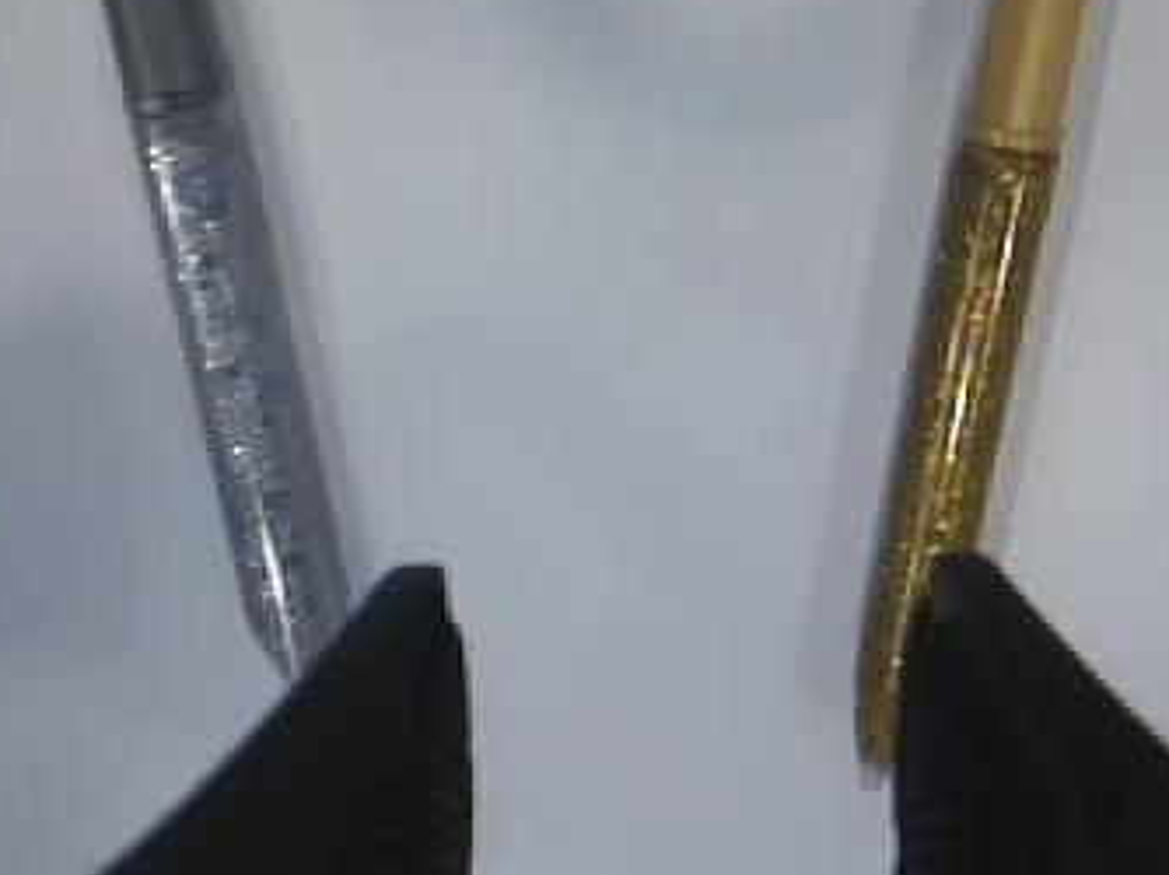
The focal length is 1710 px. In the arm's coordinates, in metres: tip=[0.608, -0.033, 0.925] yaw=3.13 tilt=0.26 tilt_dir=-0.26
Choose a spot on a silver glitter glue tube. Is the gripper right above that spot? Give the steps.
Silver glitter glue tube: pixel (218, 264)
Where the gripper would land: (886, 109)
Offset right in the picture ~ -0.098 m
Offset up in the picture ~ -0.027 m
Picture right, in the arm's axes = (cos(yaw), sin(yaw)) = (cos(3.13), sin(3.13)) = (-1.000, 0.012)
Picture up, in the arm's axes = (-sin(yaw), cos(yaw)) = (-0.012, -1.000)
Move = offset right * picture right + offset up * picture up = -0.098 * (-1.000, 0.012) + (-0.027) * (-0.012, -1.000) = (0.098, 0.026) m
Goal = tip + move = (0.608, -0.033) + (0.098, 0.026) = (0.706, -0.007) m
Length of the move = sqrt(0.098**2 + 0.026**2) = 0.101 m
Lined up (within 0.02 m)? 0.101 >= 0.02, so no
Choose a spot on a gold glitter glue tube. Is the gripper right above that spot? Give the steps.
Gold glitter glue tube: pixel (999, 194)
Where the gripper would land: (886, 109)
Offset right in the picture ~ 0.017 m
Offset up in the picture ~ -0.007 m
Picture right, in the arm's axes = (cos(yaw), sin(yaw)) = (cos(3.13), sin(3.13)) = (-1.000, 0.012)
Picture up, in the arm's axes = (-sin(yaw), cos(yaw)) = (-0.012, -1.000)
Move = offset right * picture right + offset up * picture up = 0.017 * (-1.000, 0.012) + (-0.007) * (-0.012, -1.000) = (-0.017, 0.007) m
Goal = tip + move = (0.608, -0.033) + (-0.017, 0.007) = (0.591, -0.026) m
Length of the move = sqrt((-0.017)**2 + 0.007**2) = 0.018 m
Lined up (within 0.02 m)? 0.018 < 0.02, so yes
